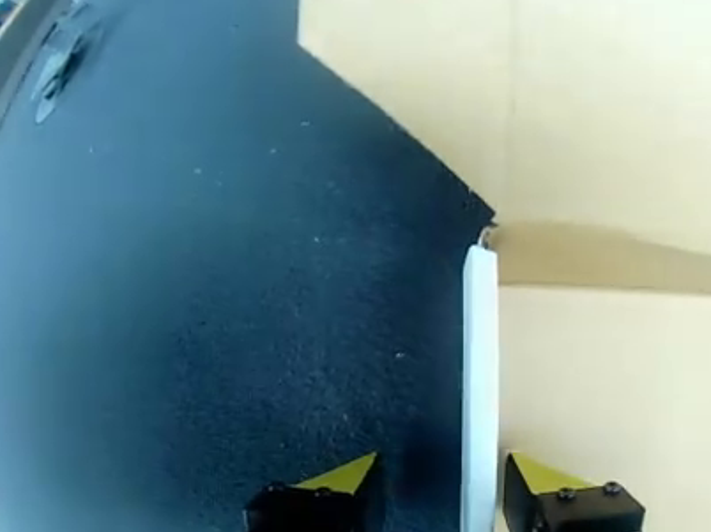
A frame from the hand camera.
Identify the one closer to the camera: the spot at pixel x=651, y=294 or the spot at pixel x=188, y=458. the spot at pixel x=651, y=294
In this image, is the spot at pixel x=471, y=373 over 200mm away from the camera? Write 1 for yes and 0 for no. 0
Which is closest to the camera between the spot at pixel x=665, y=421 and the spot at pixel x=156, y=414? the spot at pixel x=665, y=421
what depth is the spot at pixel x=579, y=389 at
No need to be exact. ~97mm
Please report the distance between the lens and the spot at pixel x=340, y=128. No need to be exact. ~132mm
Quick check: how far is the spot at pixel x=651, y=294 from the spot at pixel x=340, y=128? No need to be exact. ~126mm
